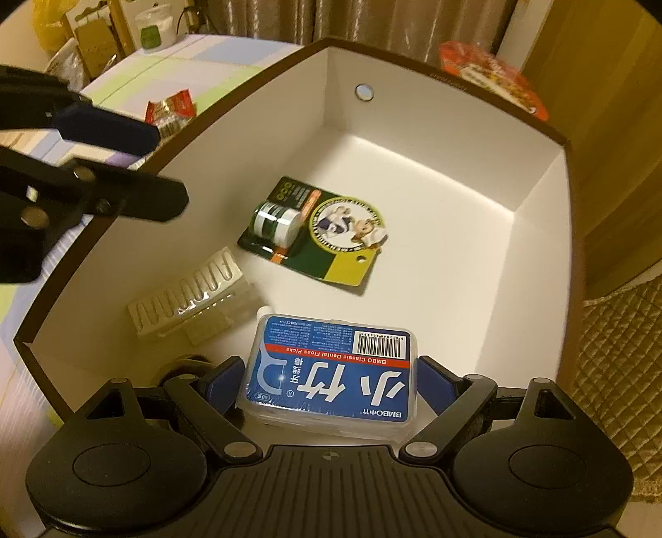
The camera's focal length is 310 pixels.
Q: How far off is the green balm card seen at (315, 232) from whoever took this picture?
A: 26.0 centimeters.
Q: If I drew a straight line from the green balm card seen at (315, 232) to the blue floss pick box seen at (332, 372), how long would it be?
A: 15.6 centimeters.
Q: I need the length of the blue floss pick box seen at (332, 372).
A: 7.5 centimeters.
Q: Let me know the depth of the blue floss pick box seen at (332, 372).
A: 12.9 centimeters.
